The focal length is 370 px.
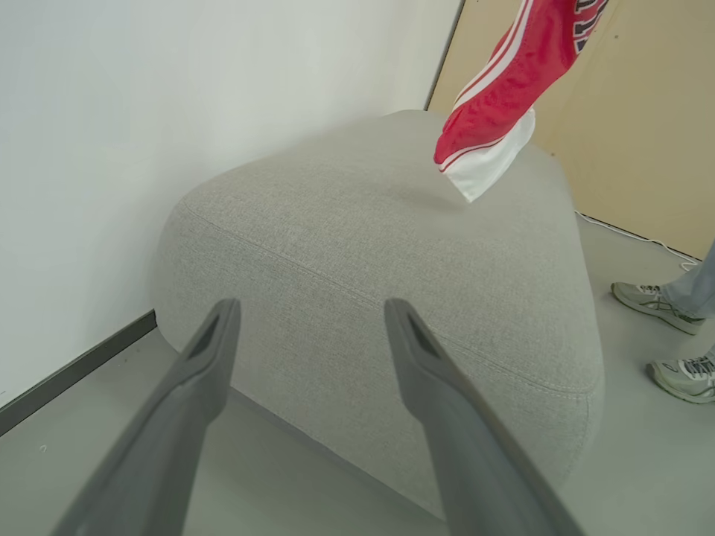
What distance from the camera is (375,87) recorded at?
1.169m

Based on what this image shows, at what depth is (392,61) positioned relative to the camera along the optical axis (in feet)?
3.880

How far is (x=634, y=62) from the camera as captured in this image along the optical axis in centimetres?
158.8

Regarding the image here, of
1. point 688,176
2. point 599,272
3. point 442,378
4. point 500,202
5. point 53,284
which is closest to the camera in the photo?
point 442,378

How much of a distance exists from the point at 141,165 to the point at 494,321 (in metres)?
0.507

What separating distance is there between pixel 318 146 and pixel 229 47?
0.202 metres

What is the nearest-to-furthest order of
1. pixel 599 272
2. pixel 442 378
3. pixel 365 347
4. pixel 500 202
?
pixel 442 378
pixel 365 347
pixel 500 202
pixel 599 272

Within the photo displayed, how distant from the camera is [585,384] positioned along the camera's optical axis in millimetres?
369

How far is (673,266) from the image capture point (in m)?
1.737

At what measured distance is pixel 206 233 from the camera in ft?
1.380

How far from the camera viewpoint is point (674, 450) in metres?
0.797

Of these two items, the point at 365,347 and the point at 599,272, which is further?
the point at 599,272

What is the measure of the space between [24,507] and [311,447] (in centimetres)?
39.5

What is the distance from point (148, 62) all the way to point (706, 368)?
4.434 feet

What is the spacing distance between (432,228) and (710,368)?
0.970 meters

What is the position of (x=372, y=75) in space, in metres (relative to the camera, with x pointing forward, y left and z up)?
(1.092, -0.041, 0.562)

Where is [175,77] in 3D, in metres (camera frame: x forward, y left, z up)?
(0.488, 0.251, 0.264)

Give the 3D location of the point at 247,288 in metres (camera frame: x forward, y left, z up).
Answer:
(0.408, 0.126, -0.023)

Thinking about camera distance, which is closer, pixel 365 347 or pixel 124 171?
pixel 365 347

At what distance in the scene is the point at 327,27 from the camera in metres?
0.769

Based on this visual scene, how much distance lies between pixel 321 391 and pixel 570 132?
1.838 metres

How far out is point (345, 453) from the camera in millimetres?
450
